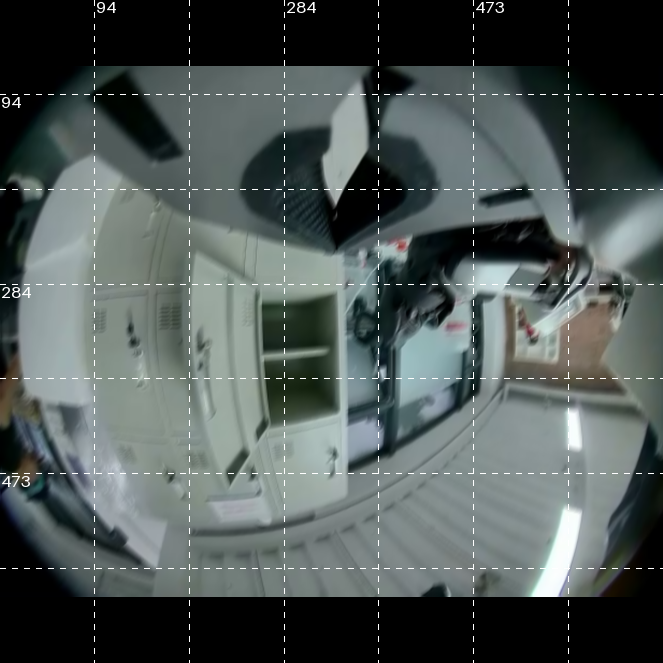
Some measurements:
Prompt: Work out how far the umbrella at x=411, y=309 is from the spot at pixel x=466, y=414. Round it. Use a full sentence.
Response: The straight-line distance between the umbrella at x=411, y=309 and the spot at pixel x=466, y=414 is 341 centimeters.

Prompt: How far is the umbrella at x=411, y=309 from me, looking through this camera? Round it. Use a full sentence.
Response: From the lens, the umbrella at x=411, y=309 is about 17 centimeters away.

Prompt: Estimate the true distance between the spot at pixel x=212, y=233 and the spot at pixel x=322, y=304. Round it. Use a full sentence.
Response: The real-world distance between the spot at pixel x=212, y=233 and the spot at pixel x=322, y=304 is approximately 44 centimeters.

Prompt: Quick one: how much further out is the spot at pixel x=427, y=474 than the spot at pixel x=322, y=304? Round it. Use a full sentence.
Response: Subtracting the depth of the spot at pixel x=322, y=304 from that of the spot at pixel x=427, y=474 gives 82 centimeters.

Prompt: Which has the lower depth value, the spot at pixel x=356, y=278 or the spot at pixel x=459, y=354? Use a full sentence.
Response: Of the spot at pixel x=356, y=278 and the spot at pixel x=459, y=354, the one in front from the camera's view is the spot at pixel x=356, y=278.

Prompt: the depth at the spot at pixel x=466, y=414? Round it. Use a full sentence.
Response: Seen from the camera, the spot at pixel x=466, y=414 lies at a depth of 218 centimeters.

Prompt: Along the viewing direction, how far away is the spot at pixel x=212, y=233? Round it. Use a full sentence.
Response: From the lens, the spot at pixel x=212, y=233 is about 37 centimeters away.

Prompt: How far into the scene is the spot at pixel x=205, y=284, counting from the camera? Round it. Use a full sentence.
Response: Relative to the camera, the spot at pixel x=205, y=284 sits at a depth of 22 centimeters.

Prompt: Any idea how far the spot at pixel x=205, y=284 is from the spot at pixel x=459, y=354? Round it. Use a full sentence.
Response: The distance separating the spot at pixel x=205, y=284 and the spot at pixel x=459, y=354 is roughly 312 centimeters.

